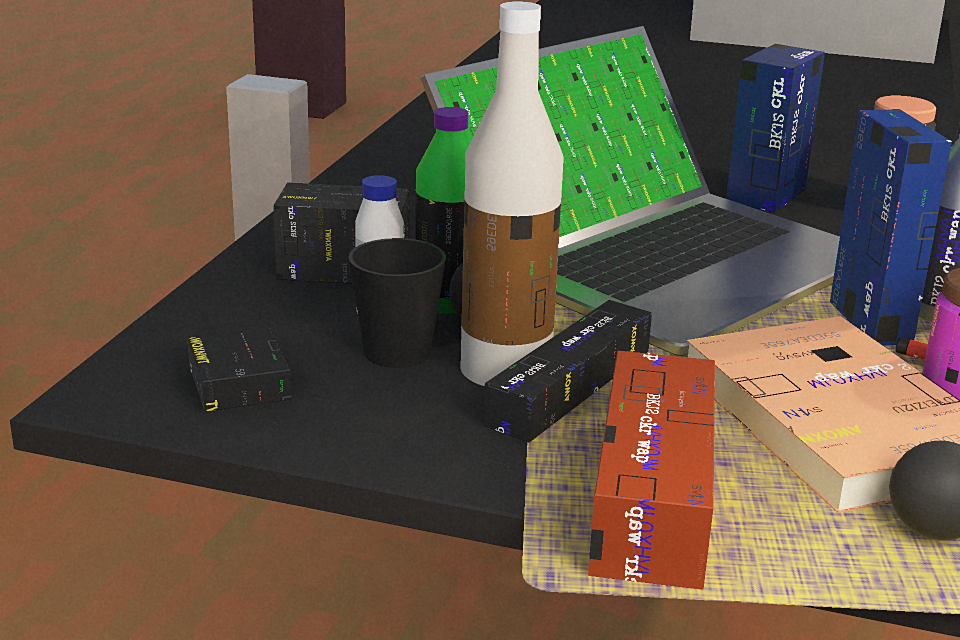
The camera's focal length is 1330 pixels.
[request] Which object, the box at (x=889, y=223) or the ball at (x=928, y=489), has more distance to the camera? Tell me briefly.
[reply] The box, I'd say.
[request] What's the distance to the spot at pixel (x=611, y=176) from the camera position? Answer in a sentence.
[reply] It's 1.38 metres away.
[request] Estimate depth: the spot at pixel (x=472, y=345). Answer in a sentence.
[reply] It's roughly 1.07 metres from the lens.
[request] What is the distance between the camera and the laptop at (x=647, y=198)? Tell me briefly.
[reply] Maybe 1.41 metres.
